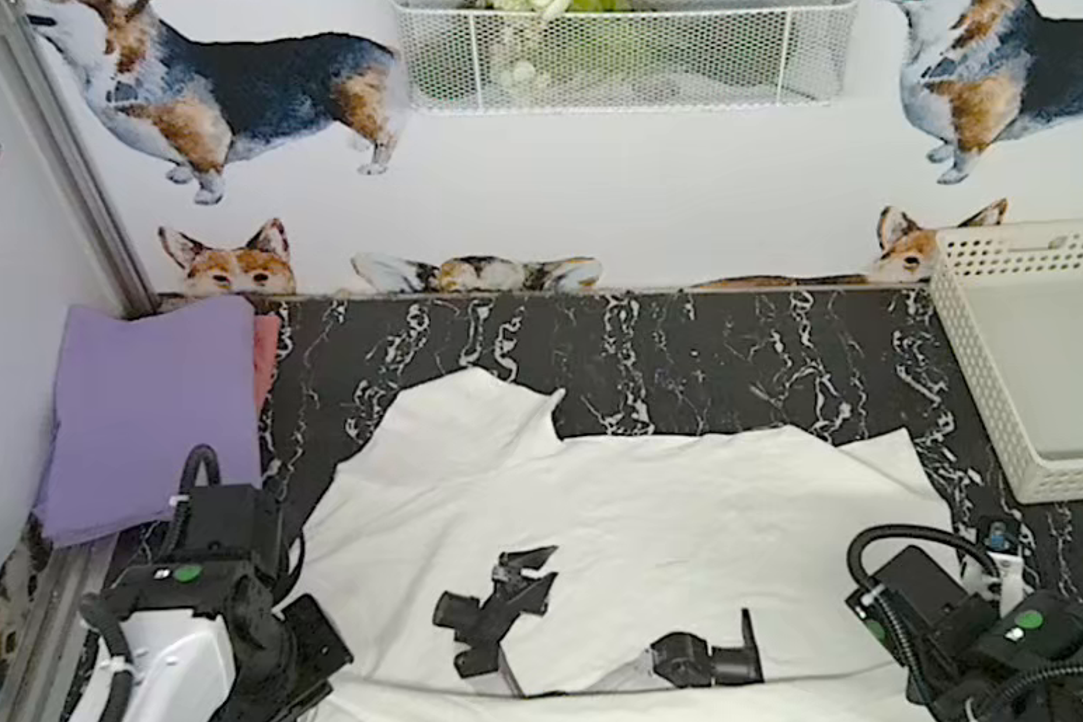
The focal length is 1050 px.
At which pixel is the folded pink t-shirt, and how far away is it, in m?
(267, 328), 1.182 m
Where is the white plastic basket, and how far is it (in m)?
(1061, 320), 1.228 m
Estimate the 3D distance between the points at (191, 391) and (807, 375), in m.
0.66
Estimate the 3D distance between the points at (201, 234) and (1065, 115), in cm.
96.4
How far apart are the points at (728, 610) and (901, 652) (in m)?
0.30
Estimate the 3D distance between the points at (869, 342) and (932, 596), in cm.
56.1
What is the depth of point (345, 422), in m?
1.13
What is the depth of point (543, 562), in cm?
101.1
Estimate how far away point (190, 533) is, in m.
0.69
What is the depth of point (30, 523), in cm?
103.0
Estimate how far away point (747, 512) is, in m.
1.05
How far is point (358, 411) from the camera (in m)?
1.14
